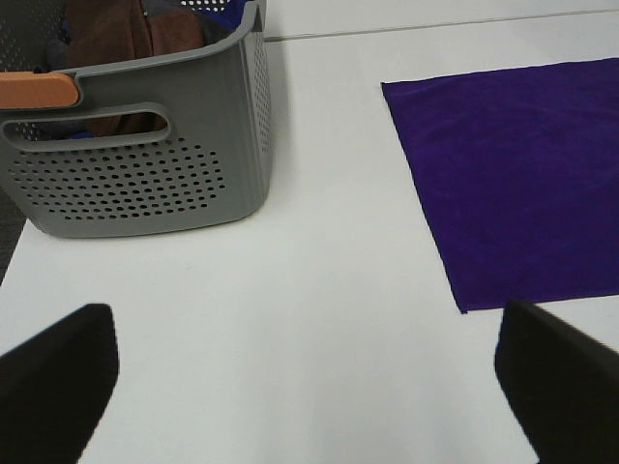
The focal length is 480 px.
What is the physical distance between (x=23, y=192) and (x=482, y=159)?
17.71 inches

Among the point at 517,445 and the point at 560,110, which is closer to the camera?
the point at 517,445

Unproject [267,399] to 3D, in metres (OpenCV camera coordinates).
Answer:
(-0.031, 0.145, 0.368)

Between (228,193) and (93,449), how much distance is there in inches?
8.98

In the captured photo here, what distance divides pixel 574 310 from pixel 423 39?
439mm

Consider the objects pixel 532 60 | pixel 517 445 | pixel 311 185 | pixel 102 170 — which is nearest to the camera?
pixel 517 445

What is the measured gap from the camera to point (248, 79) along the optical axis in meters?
0.373

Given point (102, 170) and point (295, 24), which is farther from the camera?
point (295, 24)

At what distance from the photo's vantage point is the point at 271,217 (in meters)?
0.487

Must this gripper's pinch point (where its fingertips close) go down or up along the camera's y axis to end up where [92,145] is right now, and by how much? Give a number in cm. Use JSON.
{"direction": "up", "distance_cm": 8.3}

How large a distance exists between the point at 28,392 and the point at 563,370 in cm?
10.0

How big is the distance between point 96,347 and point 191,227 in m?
0.372

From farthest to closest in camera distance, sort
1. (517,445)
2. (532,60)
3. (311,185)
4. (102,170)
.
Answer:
(532,60)
(311,185)
(102,170)
(517,445)

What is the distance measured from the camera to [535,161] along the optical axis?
51.3 cm

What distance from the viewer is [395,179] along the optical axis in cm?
51.1

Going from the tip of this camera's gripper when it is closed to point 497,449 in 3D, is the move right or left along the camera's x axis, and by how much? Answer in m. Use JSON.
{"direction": "right", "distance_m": 0.132}

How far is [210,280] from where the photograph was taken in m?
0.442

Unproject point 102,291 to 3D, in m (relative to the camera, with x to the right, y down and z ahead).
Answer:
(-0.189, 0.074, 0.442)

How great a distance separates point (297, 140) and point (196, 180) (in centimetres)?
17.2

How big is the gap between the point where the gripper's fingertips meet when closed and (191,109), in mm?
280

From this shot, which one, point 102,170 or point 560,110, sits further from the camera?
point 560,110

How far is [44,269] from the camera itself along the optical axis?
46.1 centimetres

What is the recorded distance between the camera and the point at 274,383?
0.376 metres

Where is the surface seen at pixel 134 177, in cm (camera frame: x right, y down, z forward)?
(-14.7, -2.9, 40.9)

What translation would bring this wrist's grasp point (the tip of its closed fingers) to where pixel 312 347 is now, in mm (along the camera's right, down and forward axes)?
(4, 81, 272)

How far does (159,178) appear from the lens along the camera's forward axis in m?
0.414

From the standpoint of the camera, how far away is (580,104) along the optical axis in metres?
0.568
